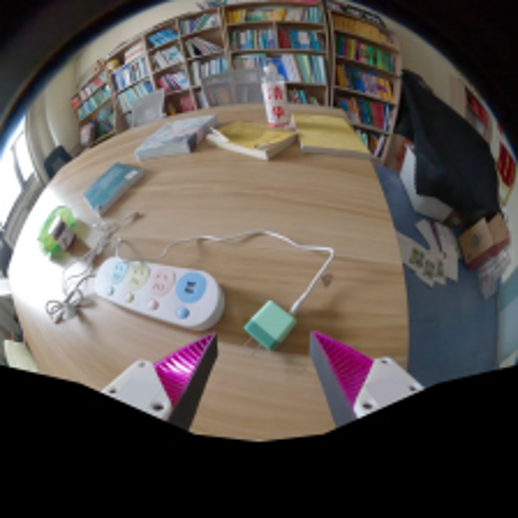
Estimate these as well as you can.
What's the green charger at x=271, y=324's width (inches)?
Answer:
1.5 inches
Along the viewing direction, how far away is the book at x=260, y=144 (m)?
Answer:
0.405 metres
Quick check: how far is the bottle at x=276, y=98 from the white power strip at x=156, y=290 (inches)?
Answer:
19.7 inches
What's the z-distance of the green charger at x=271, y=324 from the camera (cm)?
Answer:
20.4 centimetres
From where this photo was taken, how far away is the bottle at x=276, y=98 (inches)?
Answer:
15.2 inches
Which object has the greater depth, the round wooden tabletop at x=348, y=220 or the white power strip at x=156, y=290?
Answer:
the round wooden tabletop
